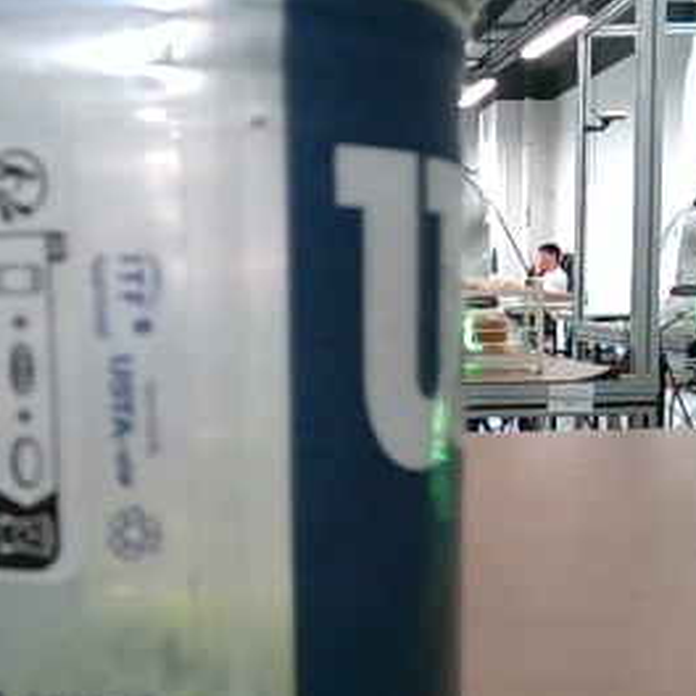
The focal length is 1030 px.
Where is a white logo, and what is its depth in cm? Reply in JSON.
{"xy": [391, 185], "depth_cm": 10.1}
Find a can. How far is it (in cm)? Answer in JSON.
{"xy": [133, 177], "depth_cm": 9.2}
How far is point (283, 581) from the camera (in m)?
0.101
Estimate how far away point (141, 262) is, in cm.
9.4
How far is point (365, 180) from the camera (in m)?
0.099
